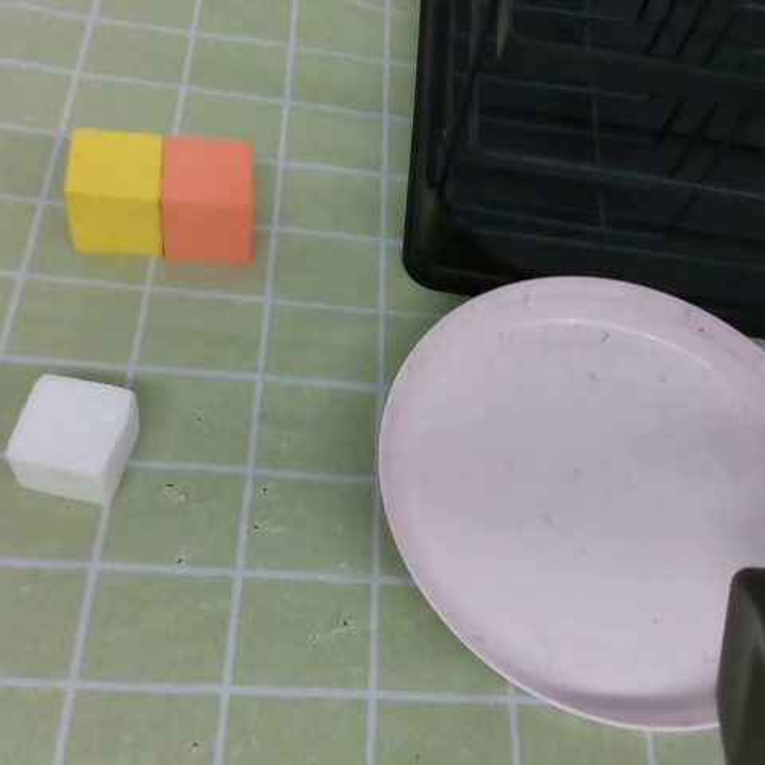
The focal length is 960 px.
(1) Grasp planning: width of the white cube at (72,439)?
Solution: 1.6 inches
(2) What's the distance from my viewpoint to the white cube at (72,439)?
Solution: 13.2 inches
